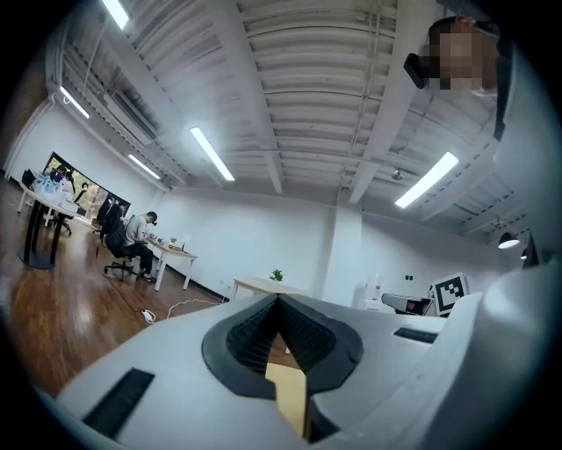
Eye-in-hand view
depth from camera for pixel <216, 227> 3040 mm
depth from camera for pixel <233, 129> 1873 mm
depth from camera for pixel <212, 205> 3265 mm
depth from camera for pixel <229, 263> 2708 mm
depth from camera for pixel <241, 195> 3190 mm
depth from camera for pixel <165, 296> 1542 mm
